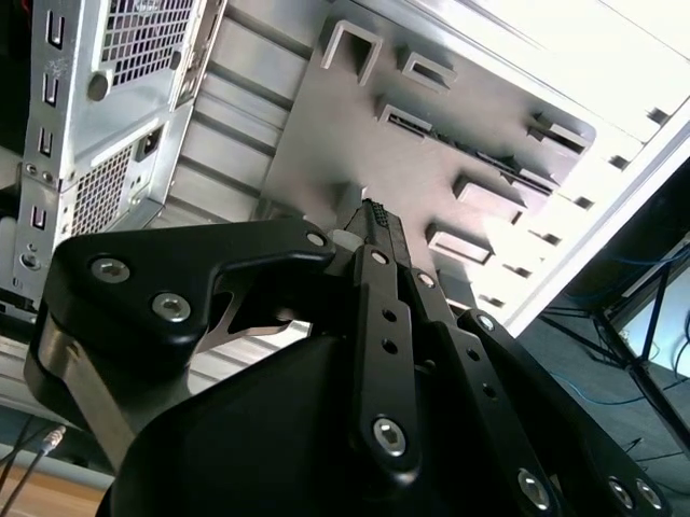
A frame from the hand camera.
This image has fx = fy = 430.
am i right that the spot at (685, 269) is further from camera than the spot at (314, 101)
Yep.

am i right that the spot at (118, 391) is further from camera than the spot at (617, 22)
Nope.

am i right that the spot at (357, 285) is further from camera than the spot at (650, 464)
Nope.

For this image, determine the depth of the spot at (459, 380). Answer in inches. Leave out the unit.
3.4

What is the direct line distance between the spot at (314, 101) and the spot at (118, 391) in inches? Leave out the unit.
11.0

